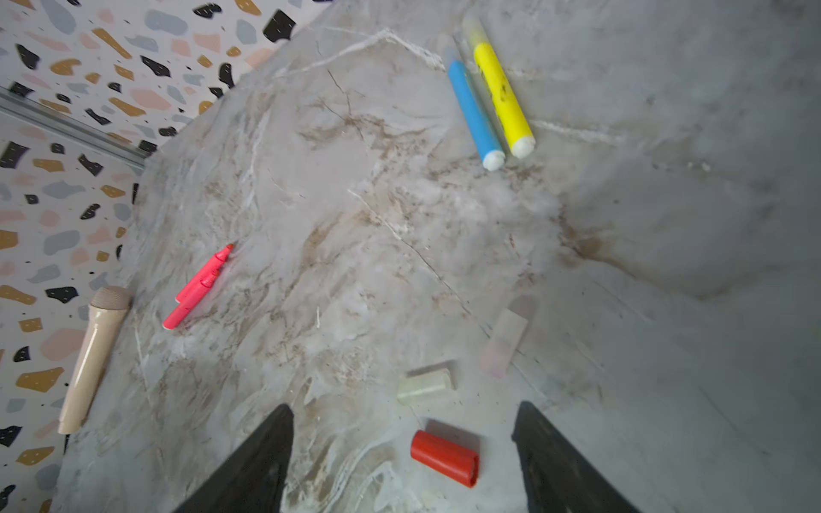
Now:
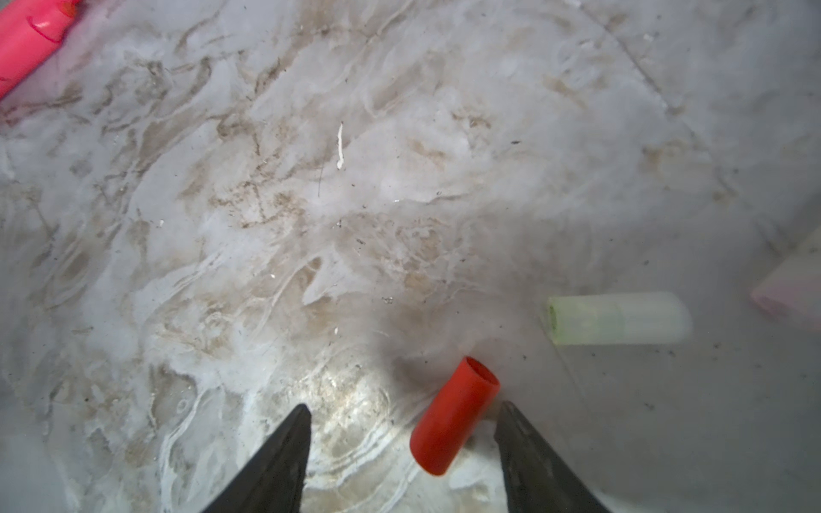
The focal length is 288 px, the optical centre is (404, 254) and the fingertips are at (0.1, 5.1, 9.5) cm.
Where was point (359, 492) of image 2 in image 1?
out of view
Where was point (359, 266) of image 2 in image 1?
[327, 378]
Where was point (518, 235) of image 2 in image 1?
[390, 349]
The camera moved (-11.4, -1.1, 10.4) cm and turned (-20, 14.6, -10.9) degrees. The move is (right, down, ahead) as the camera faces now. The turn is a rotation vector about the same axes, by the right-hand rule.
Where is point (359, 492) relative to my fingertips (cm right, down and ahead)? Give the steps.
Same point in image 1: out of view, so can't triangulate
Estimated depth: about 12.4 cm
Right of the camera: about -1.9 cm
Down from the camera: about 9.6 cm
From the fingertips = (right, down, depth) - fingertips = (-1.9, 9.6, 12.4) - (0.1, 5.1, 9.5) = (-2.0, 4.5, 2.9) cm
Between the fingers? no
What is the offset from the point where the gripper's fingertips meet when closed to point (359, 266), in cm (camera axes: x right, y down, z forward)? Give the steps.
Same point in image 1: (327, 378)
Lens distortion: small
Corrected for the turn = (327, 378) rotated by (20, -14.6, 10.9) degrees = (236, 254)
Shift in x = 236 - 359 = -123 px
Pixels from centre = 236 - 404 = -168 px
Depth = (focal length * move right - pixels from centre * move ahead) / shift = (288 * (-11.4) - (-168) * 10.4) / (-123) = (-3283.2 - (-1747.2)) / (-123) = -1536 / (-123) = 12.5 cm
Right of the camera = (x - centre x) * depth / focal length = (359 - 404) * 12.5 / 288 = -2.0 cm
Down from the camera = (y - centre y) * depth / focal length = (266 - 254) * 12.5 / 288 = 0.5 cm
From the fingertips = (right, down, depth) - fingertips = (-2.0, 0.5, 12.5) - (0.1, 5.1, 9.5) = (-2.1, -4.6, 3.0) cm
Between the fingers? no
